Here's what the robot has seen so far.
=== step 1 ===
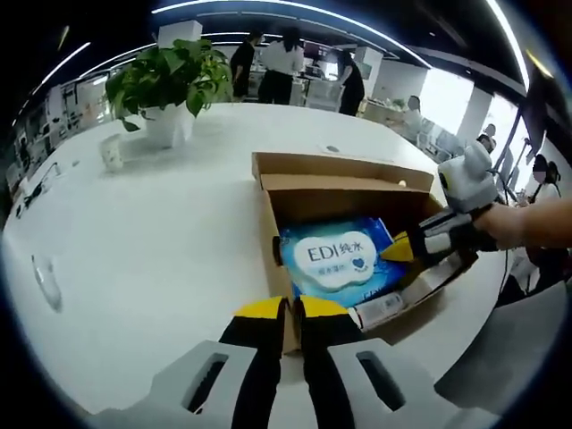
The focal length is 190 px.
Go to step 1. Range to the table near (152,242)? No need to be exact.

215 millimeters

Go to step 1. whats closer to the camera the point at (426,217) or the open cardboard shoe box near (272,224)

The open cardboard shoe box near (272,224)

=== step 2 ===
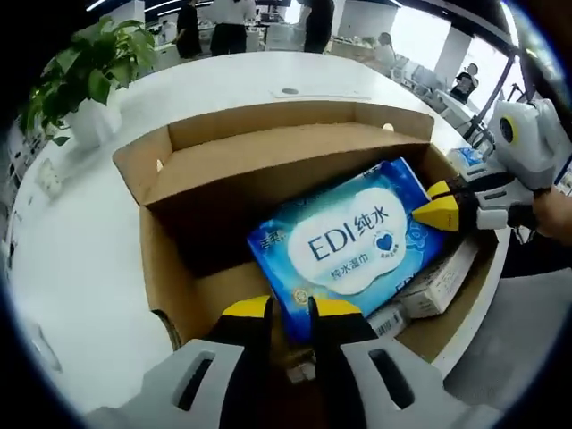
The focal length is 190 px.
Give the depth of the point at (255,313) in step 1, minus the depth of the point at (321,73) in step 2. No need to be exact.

-426 millimeters

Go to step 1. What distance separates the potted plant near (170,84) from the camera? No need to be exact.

273 millimeters

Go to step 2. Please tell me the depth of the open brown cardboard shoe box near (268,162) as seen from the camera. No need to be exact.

119 millimeters

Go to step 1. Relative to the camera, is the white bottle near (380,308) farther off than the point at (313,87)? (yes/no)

No

